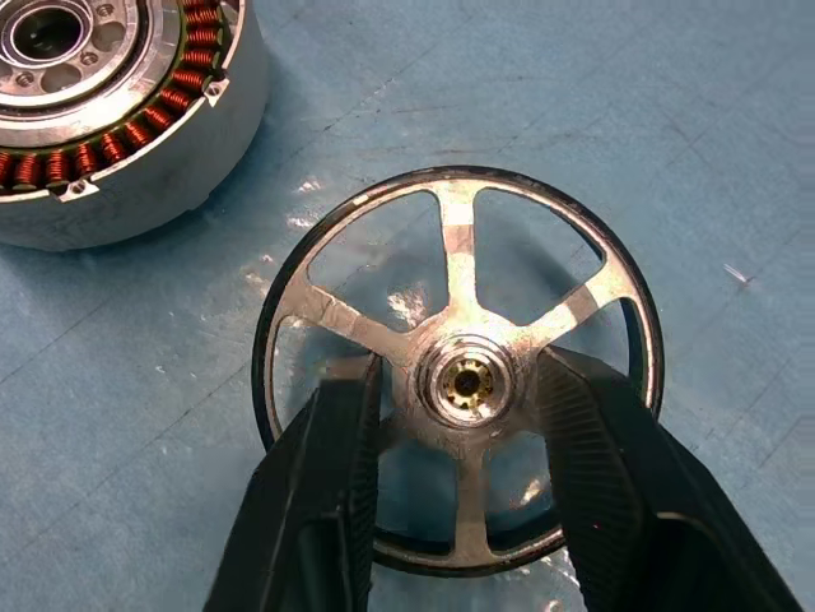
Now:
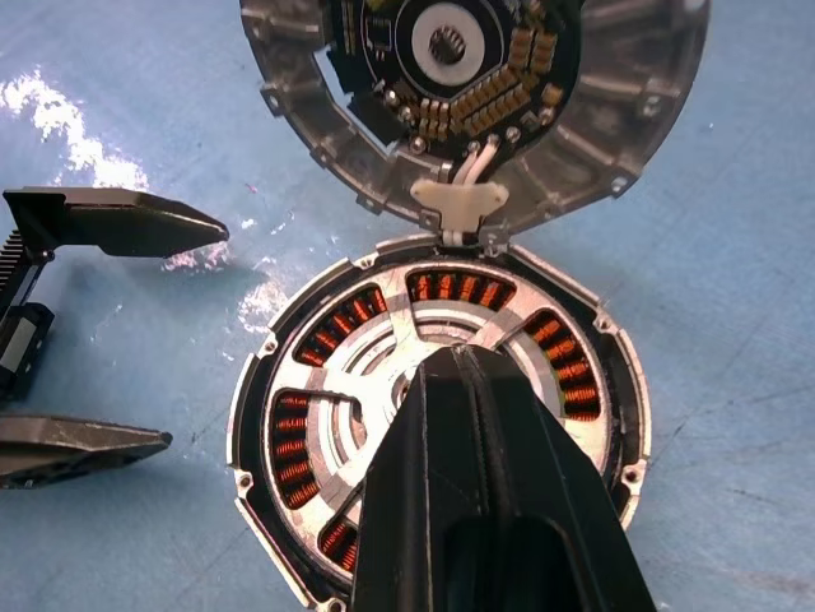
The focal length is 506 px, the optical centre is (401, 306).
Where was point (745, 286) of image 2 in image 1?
[429, 16]
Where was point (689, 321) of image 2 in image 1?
[369, 39]
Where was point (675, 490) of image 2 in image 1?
[307, 174]
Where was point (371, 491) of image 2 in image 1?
on the gripper
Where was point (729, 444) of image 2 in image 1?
[365, 143]
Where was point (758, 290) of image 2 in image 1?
[438, 21]
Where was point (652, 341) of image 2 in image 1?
[331, 51]
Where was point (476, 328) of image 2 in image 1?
out of view
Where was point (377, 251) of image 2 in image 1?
out of view
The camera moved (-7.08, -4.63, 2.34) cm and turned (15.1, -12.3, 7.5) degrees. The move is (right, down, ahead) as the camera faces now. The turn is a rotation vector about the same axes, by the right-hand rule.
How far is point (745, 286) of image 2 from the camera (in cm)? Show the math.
In image 1: (429, 16)
Lens distortion: small
Corrected for the turn = (429, 16) rotated by (-15.1, 12.3, -7.5) degrees = (505, 160)
Disparity in x = 505 − 745 = -240 px
Pixels from centre = 505 − 401 = 104 px
Depth = (focal length × move right − pixels from centre × move ahead) ÷ disparity = (506 × (-7.08) − 104 × 2.34) ÷ (-240) = (-3582.48 − 243.36) ÷ (-240) = -3825.84 ÷ (-240) = 15.9 cm
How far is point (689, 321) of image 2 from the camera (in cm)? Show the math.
In image 1: (369, 39)
Lens distortion: small
Corrected for the turn = (369, 39) rotated by (-15.1, 12.3, -7.5) degrees = (453, 190)
Disparity in x = 453 − 689 = -236 px
Pixels from centre = 453 − 401 = 52 px
Depth = (focal length × move right − pixels from centre × move ahead) ÷ disparity = (506 × (-7.08) − 52 × 2.34) ÷ (-236) = (-3582.48 − 121.68) ÷ (-236) = -3704.16 ÷ (-236) = 15.7 cm
